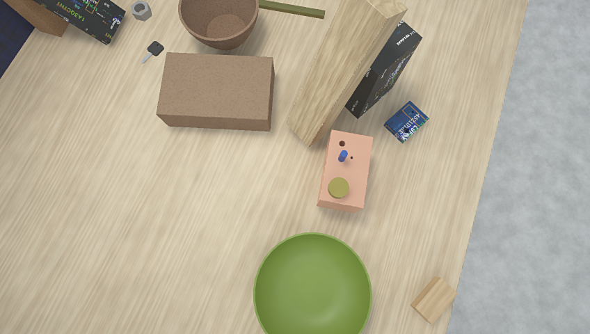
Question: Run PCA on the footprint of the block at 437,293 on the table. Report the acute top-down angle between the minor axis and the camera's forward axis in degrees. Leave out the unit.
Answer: 45

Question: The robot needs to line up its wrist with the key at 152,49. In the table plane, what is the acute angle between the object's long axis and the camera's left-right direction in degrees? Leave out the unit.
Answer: 53

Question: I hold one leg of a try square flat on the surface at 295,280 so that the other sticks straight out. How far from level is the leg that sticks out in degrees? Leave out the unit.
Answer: 90

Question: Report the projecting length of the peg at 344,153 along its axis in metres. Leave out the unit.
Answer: 0.029

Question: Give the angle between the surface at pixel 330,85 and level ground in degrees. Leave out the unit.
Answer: 67

